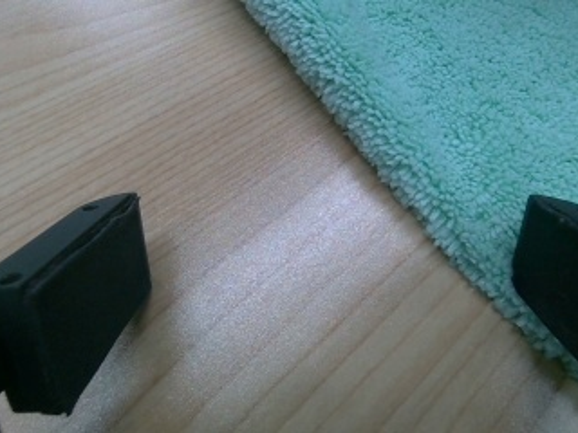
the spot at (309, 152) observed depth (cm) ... 11.4
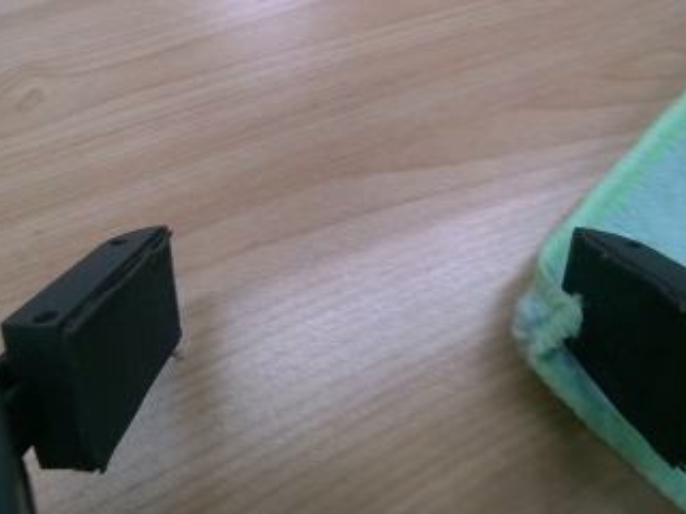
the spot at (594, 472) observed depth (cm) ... 10.2
